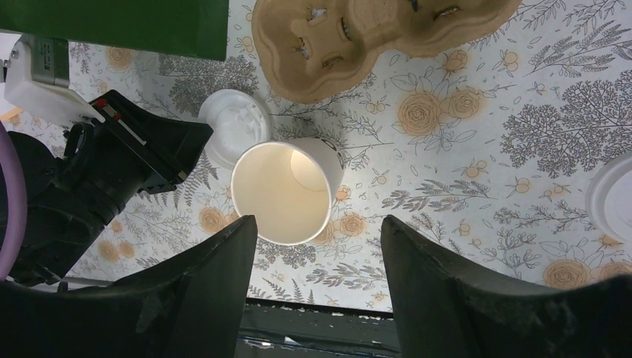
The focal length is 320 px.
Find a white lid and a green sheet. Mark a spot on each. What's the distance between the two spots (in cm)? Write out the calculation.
White lid: pixel (609, 195), depth ≈ 28.6 cm
Green sheet: pixel (178, 27), depth ≈ 27.4 cm
Gap across the image ≈ 40.7 cm
Depth gap = 28.6 − 27.4 = 1.2 cm
Total distance = √(gap across the image² + depth gap²) = √(40.7² + 1.2²) = 40.7 cm
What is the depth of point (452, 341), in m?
0.07
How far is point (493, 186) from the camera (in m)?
0.32
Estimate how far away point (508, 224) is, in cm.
32.2
